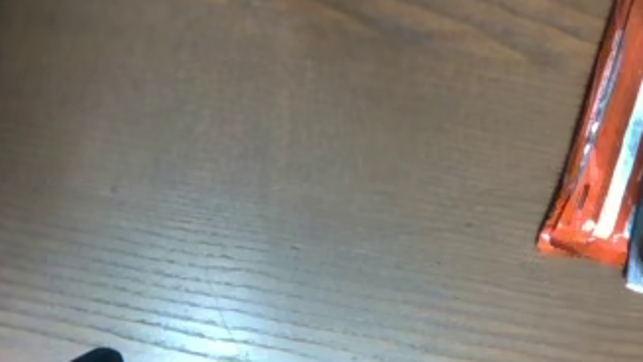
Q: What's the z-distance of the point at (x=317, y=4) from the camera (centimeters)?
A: 33.2 centimeters
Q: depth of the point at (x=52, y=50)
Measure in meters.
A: 0.330 meters
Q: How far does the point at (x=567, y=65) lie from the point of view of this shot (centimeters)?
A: 33.9 centimeters
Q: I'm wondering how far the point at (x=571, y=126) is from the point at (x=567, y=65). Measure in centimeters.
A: 3.4 centimeters
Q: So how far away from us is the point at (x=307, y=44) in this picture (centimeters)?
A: 33.3 centimeters
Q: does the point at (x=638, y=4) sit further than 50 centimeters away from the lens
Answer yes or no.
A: no
